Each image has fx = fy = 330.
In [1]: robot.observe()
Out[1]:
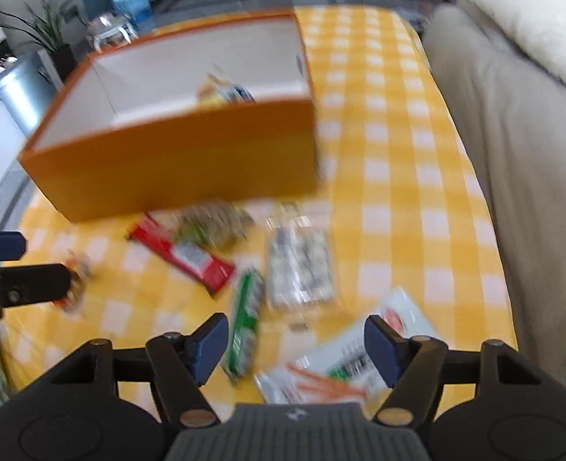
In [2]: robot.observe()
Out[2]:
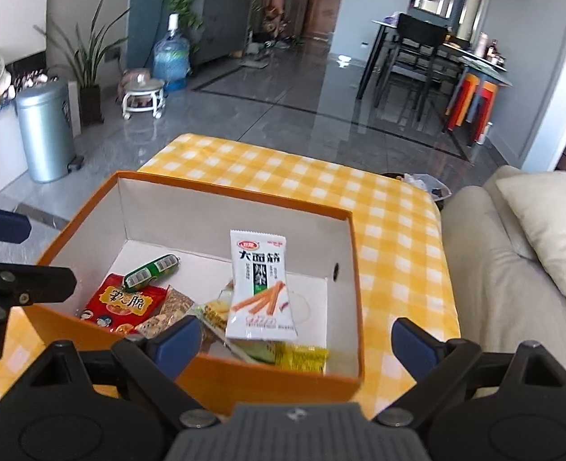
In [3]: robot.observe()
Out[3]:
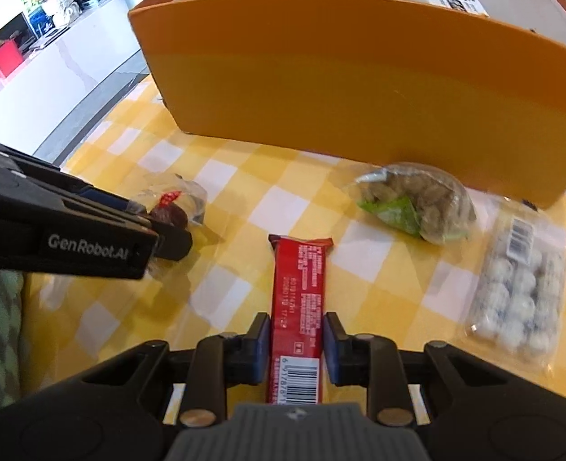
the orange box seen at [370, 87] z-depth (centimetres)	15.6
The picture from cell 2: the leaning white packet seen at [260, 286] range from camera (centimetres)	31.6
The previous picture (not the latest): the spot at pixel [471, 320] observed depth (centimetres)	56.6
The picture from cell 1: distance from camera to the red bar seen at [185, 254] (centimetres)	28.2
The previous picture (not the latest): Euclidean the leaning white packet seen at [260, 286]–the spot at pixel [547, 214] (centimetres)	60.0
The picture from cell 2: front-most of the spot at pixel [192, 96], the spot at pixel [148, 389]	spot at pixel [148, 389]
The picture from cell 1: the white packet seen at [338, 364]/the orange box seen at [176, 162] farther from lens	orange box
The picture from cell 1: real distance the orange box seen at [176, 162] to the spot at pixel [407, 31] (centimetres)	54.3
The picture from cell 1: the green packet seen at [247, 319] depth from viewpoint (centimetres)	24.3
